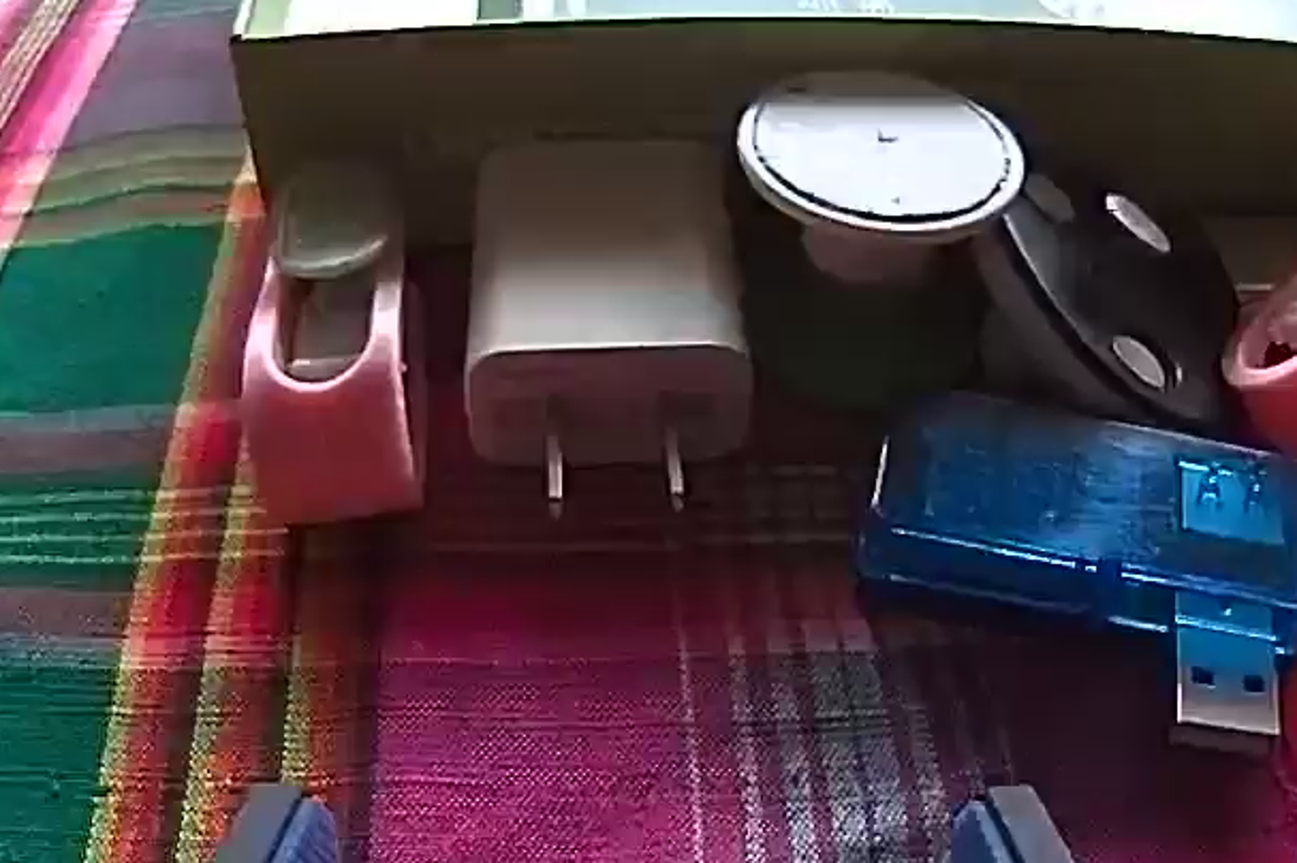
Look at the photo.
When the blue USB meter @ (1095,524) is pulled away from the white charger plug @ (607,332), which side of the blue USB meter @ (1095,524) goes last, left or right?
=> left
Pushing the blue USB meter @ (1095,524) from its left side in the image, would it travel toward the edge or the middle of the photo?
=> the edge
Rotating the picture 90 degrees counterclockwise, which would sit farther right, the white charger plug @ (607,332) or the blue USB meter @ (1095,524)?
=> the blue USB meter
